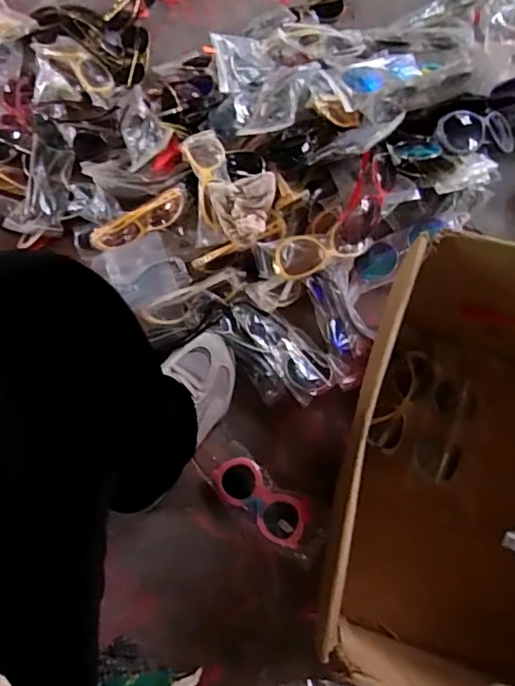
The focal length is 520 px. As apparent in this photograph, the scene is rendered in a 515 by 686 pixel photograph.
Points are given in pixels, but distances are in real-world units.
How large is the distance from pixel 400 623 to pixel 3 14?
1149 mm

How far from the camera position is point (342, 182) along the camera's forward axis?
29.66 inches

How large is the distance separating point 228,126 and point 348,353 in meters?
0.38

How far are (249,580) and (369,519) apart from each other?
0.16m

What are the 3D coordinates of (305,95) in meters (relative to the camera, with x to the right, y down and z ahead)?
(0.071, -0.364, 0.757)

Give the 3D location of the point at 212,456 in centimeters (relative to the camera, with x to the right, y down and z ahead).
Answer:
(-6.0, 14.7, 68.0)

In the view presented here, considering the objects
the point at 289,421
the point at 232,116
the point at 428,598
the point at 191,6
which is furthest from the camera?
the point at 191,6

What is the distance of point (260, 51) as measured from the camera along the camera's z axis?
0.84 metres

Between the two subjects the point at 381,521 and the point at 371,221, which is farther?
the point at 371,221

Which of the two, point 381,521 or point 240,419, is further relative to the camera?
point 240,419

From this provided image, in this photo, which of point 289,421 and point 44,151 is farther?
point 44,151

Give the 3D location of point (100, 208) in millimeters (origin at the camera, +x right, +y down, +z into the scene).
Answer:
(-220, -188, 714)

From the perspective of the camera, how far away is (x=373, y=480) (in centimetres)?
64.7

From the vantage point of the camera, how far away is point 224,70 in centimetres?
77.4

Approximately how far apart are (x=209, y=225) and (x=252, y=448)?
309mm

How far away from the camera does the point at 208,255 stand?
0.74m

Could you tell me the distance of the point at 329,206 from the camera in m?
0.74

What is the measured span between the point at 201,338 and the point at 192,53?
1.760 ft

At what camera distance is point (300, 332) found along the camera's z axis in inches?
27.95

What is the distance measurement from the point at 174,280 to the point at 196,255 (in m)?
0.05

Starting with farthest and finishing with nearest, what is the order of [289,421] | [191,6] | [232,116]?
1. [191,6]
2. [232,116]
3. [289,421]

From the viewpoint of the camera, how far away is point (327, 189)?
2.498 feet

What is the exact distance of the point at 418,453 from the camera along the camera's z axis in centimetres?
65.4
